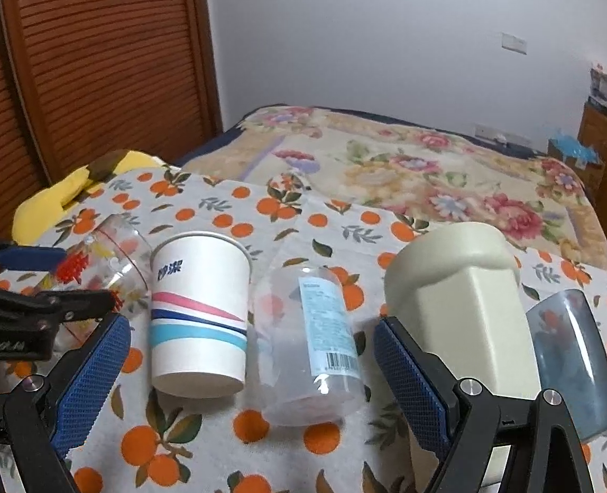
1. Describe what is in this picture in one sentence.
Black gripper fingers with blue pads reach toward a row of cups and containers on a cloth patterned with oranges, with a flowery bedspread and a pale wall behind.
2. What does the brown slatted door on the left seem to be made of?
It seems to be made of wood.
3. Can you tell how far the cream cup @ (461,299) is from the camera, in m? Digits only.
0.147
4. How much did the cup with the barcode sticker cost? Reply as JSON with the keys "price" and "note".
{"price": null, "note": "The photo doesn't show what the cup cost, so I can't tell."}
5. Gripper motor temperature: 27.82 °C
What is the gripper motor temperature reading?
The gripper motor temperature reads 27.82 °C.
